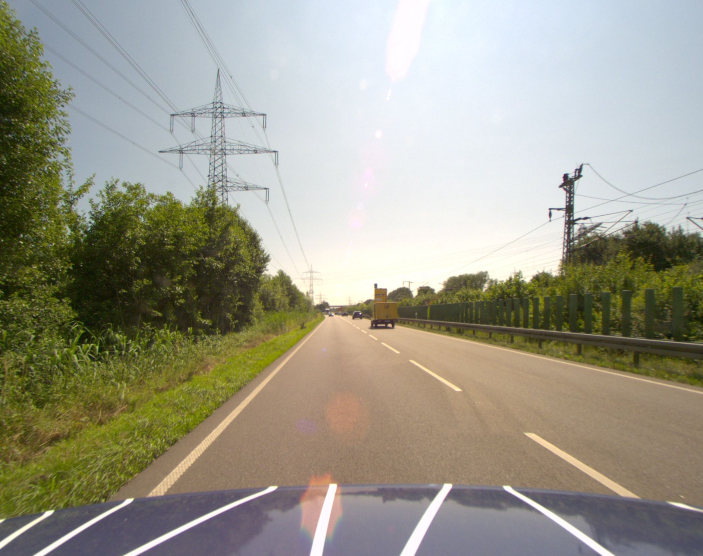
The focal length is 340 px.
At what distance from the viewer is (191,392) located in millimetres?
6559

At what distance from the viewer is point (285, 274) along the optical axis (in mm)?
51542

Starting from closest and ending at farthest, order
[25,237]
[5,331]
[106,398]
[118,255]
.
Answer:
[106,398], [25,237], [5,331], [118,255]

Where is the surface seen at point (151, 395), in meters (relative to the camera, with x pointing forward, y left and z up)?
(6.72, 4.24, -2.48)

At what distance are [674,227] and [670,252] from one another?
3.28 metres

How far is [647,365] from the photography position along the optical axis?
1027cm

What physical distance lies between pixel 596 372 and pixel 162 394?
1037 cm

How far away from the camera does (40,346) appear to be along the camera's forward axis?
665 cm

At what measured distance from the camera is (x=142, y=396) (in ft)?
21.6

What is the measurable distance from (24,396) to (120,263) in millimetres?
5306

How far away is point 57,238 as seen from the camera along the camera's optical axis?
300 inches

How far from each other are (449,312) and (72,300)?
65.8 feet

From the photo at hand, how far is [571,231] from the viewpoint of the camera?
25.9 m

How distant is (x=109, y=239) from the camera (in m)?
10.6

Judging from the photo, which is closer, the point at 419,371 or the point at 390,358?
the point at 419,371

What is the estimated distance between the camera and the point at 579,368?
9.08 meters

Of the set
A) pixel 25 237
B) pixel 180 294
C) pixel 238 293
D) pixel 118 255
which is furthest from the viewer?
pixel 238 293

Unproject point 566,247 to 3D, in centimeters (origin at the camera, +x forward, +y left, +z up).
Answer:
(2580, -1541, 203)

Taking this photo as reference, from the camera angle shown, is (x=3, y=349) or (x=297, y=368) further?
(x=297, y=368)

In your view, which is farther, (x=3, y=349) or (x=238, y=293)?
(x=238, y=293)

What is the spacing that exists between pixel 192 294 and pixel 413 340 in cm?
1136

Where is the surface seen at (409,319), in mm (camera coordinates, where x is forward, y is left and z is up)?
(32570, -5494, -4029)

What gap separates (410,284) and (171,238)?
67958 mm
